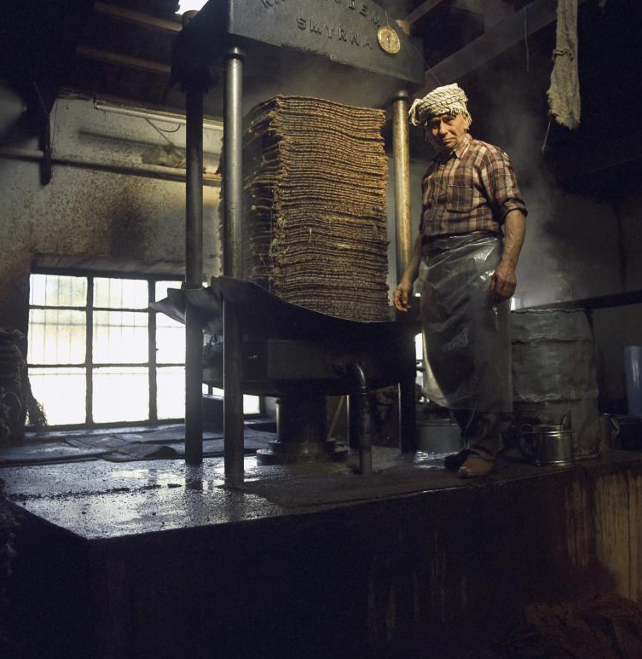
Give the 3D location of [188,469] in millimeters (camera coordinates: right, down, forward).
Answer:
(-767, 811, 3752)

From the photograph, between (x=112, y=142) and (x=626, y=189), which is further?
(x=626, y=189)

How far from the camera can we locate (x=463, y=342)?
3359mm

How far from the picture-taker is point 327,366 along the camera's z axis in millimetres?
3516

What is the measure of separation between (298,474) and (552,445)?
4.66 ft

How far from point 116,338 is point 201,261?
11.0ft

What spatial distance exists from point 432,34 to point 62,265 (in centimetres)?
455

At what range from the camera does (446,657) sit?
2.79m

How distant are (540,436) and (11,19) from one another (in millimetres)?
5333

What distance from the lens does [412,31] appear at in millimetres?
5628

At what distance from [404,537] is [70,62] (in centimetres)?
500

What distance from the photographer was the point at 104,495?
2979 millimetres

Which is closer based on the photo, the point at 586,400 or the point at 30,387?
the point at 586,400

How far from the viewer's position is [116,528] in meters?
2.25

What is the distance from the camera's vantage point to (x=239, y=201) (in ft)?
11.5

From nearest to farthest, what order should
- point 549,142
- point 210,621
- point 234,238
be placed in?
point 210,621, point 234,238, point 549,142

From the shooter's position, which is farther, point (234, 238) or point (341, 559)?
point (234, 238)

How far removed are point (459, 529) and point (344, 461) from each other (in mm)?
1115

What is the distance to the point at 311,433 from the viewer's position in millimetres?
3904

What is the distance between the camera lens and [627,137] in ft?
20.9

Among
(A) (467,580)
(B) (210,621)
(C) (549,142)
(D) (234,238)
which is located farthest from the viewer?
(C) (549,142)

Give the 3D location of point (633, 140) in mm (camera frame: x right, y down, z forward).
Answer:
(3144, -1902, 6302)

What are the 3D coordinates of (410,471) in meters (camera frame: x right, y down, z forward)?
(0.49, 0.77, 3.49)
